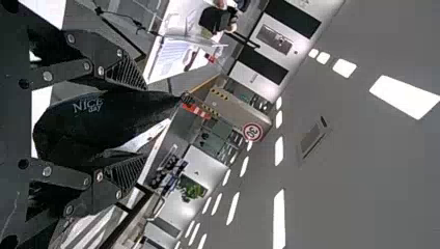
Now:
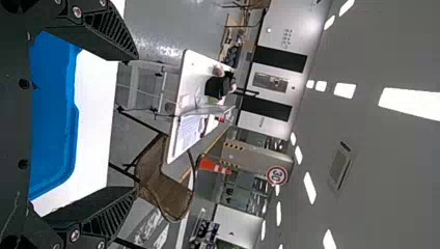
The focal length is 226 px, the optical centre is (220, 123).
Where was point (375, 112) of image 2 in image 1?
[362, 97]
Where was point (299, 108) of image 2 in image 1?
[294, 74]
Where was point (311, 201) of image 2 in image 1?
[276, 163]
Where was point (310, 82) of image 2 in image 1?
[314, 51]
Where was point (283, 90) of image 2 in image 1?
[285, 52]
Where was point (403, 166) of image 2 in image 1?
[367, 151]
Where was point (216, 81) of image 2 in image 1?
[215, 12]
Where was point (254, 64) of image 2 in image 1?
[265, 15]
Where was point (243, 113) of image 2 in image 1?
[238, 64]
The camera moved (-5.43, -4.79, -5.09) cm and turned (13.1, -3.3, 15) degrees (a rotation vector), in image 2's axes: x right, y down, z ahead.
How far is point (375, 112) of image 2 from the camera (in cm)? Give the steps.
Match in image 1: (362, 97)
Lens distortion: small
Without the rotation = (362, 97) rotated by (-13.1, 3.3, -15) degrees = (373, 110)
Parallax in x = 373 - 375 = -2 px, too small to triangulate
Depth by eye ≈ 328.8 cm
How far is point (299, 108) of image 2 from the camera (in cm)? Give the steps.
Match in image 1: (294, 74)
Lens distortion: small
Without the rotation = (294, 74) rotated by (-13.1, 3.3, -15) degrees = (297, 107)
Parallax in x = 297 - 299 = -2 px, too small to triangulate
Depth by eye ≈ 921.3 cm
